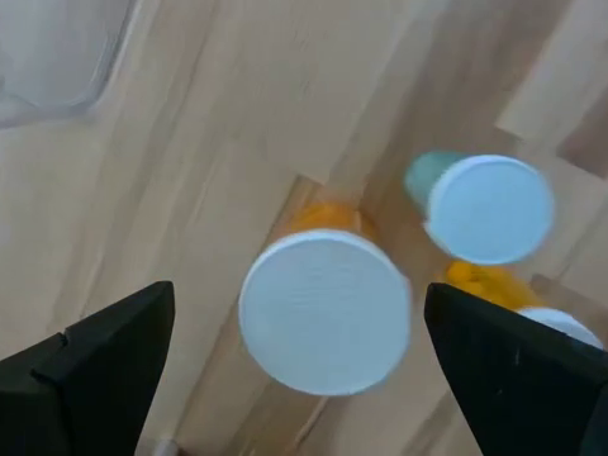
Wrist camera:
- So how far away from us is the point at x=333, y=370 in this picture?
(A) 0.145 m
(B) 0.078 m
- A
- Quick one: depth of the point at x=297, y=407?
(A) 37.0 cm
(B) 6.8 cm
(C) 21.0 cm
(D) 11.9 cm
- C
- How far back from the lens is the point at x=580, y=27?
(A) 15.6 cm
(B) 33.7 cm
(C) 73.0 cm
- A
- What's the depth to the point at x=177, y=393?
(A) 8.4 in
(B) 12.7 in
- A
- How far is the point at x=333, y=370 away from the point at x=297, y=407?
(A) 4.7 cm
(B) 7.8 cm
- B
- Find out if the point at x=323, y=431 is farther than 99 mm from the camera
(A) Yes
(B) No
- A
